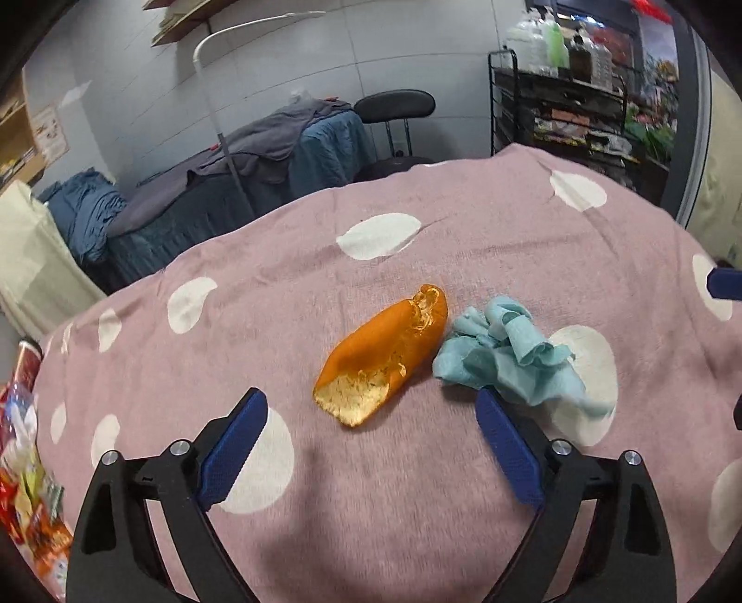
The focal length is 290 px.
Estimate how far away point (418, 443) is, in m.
0.123
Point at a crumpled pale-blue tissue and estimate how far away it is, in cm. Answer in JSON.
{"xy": [505, 352], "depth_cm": 10.5}
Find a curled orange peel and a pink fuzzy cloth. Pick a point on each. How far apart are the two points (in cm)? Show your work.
Curled orange peel: pixel (382, 355), depth ~ 13.4 cm
Pink fuzzy cloth: pixel (464, 222), depth ~ 20.7 cm
Offset across the image ~ 11.2 cm
Depth offset = 20.7 - 13.4 = 7.3 cm
Distance = sqrt(offset across the image**2 + depth offset**2) = sqrt(11.2**2 + 7.3**2) = 13.4 cm
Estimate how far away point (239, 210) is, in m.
0.710
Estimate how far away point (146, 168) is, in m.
1.415
